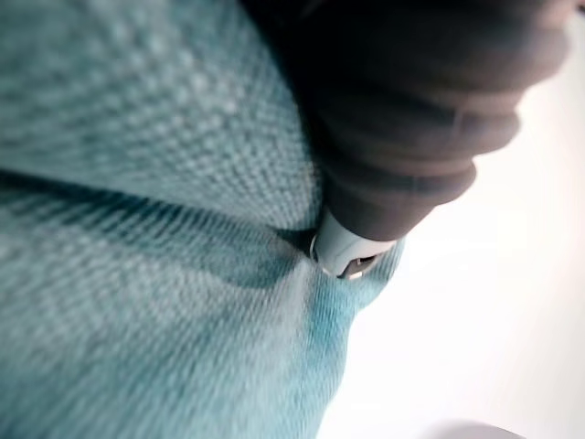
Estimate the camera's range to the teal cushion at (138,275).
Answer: 7.4 centimetres.
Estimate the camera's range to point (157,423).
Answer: 7.6 centimetres.
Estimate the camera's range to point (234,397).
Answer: 9.2 centimetres.
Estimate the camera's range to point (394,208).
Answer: 7.4 centimetres.
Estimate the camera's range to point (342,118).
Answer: 6.8 centimetres.
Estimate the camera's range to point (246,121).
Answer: 6.7 centimetres.
